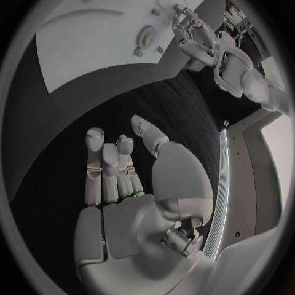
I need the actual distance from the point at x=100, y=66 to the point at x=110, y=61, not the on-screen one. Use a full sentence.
The distance of the point at x=100, y=66 from the point at x=110, y=61 is about 2.6 cm.
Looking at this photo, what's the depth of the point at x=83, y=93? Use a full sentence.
In camera coordinates, the point at x=83, y=93 has a depth of 17.1 cm.
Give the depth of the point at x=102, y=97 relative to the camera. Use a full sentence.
In this image, the depth of the point at x=102, y=97 is roughly 25.3 cm.
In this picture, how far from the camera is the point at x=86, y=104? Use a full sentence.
From where the picture was taken, the point at x=86, y=104 is about 21.5 cm away.
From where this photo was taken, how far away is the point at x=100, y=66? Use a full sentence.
As far as I can tell, the point at x=100, y=66 is 14.8 cm from the camera.
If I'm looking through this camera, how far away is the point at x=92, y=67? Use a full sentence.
Looking through the camera, the point at x=92, y=67 is about 13.3 cm away.
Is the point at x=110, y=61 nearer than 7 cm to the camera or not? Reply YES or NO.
NO
